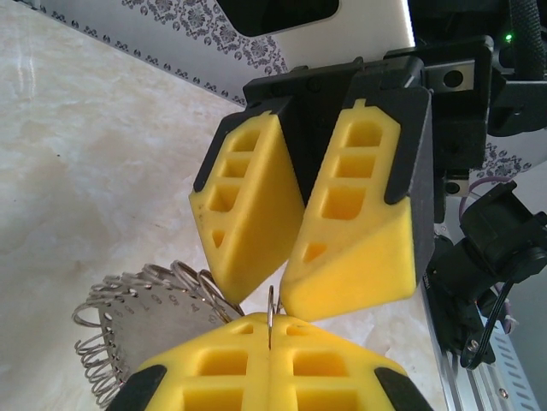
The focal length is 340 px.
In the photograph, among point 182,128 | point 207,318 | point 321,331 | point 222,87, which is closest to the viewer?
point 321,331

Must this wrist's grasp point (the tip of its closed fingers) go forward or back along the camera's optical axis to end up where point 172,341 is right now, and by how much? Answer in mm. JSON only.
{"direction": "forward", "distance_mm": 28}

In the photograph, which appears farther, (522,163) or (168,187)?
(522,163)

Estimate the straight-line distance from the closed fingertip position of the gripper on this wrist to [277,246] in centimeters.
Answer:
3.6

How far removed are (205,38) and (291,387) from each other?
64.9cm

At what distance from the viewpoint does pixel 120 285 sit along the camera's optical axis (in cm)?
11.9

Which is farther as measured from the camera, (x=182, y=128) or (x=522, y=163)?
(x=522, y=163)

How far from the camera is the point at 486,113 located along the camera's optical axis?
0.12m

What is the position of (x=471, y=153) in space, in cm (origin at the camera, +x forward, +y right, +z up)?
(12.1, 7.4, 2.0)

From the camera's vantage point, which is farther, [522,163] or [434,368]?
[522,163]

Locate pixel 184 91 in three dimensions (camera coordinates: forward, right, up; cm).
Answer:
(53.4, -13.3, 18.6)

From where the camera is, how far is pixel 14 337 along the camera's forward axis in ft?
0.73

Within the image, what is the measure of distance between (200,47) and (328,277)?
0.63 m

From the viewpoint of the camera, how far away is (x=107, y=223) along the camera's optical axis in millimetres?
311

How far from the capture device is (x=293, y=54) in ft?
0.45

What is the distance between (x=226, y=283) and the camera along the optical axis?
0.320 feet

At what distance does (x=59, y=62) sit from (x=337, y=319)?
48.8cm

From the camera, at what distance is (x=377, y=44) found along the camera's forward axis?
122mm

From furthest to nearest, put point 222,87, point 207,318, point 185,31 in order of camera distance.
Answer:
point 222,87
point 185,31
point 207,318

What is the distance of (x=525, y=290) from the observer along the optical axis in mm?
518

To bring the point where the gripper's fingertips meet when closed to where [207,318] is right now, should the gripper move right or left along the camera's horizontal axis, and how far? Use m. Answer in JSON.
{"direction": "left", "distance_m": 0.021}

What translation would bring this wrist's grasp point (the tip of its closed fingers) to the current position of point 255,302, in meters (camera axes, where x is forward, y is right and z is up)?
(0.222, -0.013, -0.054)

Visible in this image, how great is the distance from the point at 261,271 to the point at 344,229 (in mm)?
41

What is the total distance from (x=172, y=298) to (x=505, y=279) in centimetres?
38.9

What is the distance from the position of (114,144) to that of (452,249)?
0.43 meters

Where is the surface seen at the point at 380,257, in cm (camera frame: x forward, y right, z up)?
(8.4, 2.8, -1.2)

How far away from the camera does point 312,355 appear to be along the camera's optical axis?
0.07 metres
